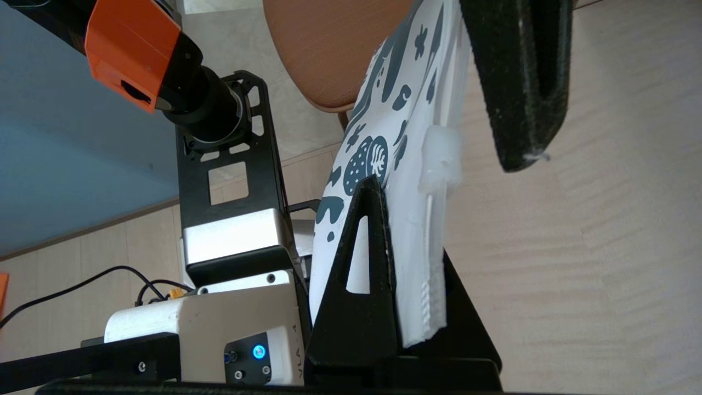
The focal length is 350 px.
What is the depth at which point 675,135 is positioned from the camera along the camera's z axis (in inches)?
10.04

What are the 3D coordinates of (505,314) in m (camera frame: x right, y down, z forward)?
(0.111, 0.086, 0.253)

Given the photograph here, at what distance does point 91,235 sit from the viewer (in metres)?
1.449

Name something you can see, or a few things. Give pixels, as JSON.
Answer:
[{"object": "bag", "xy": [395, 109]}]

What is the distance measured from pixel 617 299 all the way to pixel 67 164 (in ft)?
3.911

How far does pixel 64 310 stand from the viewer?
1.404 meters

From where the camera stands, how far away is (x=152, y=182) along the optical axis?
3.831ft

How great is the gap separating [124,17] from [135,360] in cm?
31.6

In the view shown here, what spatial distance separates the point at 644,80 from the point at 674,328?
18.2cm

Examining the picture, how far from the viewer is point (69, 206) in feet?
3.855

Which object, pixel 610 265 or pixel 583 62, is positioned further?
pixel 583 62

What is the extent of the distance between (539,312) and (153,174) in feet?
3.828

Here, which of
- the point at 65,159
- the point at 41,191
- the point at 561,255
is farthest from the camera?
the point at 41,191

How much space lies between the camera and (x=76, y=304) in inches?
54.96

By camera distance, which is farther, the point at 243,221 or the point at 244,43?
the point at 244,43

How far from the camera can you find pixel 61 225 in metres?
1.300

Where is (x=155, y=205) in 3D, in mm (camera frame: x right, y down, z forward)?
(-745, 38, 1334)

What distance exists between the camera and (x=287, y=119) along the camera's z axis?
4.400 feet
